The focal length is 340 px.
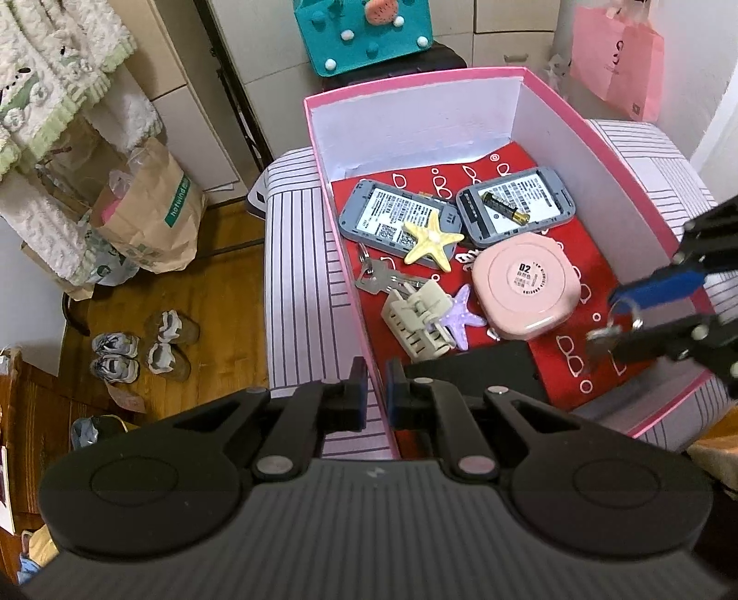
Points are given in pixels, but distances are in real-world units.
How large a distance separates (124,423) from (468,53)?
4.680 ft

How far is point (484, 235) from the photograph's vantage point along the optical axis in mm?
259

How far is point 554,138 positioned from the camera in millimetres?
250

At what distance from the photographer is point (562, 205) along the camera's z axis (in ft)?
0.83

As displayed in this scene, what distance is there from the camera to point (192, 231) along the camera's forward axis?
3.056ft

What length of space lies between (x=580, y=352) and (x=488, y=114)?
0.743ft

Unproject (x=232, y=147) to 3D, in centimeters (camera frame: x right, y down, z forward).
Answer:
(-48.6, -48.7, 108.3)

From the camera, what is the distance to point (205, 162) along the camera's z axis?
41.56 inches

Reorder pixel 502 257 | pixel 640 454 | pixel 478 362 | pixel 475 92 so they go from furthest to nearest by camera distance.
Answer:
pixel 475 92, pixel 502 257, pixel 478 362, pixel 640 454

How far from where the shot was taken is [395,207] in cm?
28.7

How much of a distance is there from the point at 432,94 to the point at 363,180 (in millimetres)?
98

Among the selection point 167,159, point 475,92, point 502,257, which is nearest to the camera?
point 502,257

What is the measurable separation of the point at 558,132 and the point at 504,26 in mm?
928

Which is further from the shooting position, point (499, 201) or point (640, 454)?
point (499, 201)

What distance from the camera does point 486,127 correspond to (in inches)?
11.88

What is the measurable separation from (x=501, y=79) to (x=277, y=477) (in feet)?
1.07

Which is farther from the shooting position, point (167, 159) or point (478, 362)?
point (167, 159)

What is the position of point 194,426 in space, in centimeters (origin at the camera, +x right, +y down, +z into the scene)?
(-4.2, 3.4, 7.1)

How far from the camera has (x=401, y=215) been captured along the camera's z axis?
0.28 metres

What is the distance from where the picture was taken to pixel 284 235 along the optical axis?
31.4 centimetres

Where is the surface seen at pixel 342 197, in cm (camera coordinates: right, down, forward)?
(-2.5, -7.8, 30.0)

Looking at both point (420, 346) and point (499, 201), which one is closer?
point (420, 346)

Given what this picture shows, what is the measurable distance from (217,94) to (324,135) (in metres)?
0.95
